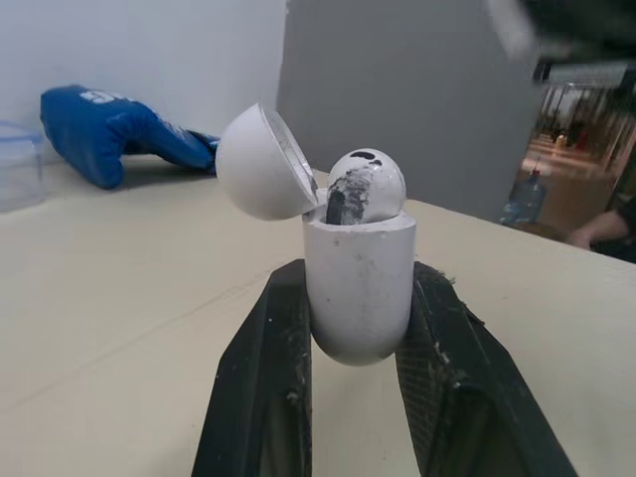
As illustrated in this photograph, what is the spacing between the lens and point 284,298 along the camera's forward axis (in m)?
0.07

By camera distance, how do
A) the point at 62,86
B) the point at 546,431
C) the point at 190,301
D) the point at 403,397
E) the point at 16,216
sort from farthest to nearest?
1. the point at 62,86
2. the point at 16,216
3. the point at 190,301
4. the point at 403,397
5. the point at 546,431

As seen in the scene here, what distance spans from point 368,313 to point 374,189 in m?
0.02

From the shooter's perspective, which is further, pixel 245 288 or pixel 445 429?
pixel 245 288

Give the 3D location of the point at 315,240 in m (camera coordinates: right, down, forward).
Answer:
(-0.001, 0.001, 0.071)

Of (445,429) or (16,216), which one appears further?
(16,216)

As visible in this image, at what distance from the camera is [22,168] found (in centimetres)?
40.1

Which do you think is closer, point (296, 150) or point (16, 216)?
point (296, 150)

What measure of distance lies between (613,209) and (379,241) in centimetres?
102.6

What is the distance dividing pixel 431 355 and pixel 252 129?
0.160 feet

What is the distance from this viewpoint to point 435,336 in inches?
2.49

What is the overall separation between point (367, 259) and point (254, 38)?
0.87 meters

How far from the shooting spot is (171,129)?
549 mm

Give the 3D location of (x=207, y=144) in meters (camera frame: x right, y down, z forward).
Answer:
(-0.180, -0.150, 0.624)

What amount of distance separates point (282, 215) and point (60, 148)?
1.926 ft

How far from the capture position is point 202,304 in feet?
0.98

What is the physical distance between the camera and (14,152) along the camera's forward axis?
1.283 feet

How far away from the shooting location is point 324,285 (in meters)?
0.07

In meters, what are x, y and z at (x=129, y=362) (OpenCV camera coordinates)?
(-0.115, 0.075, 0.233)

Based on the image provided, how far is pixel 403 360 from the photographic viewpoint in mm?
76

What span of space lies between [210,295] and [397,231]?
269 millimetres

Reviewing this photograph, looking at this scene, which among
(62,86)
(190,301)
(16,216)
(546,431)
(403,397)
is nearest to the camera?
(546,431)

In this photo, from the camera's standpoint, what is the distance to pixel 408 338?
73 millimetres
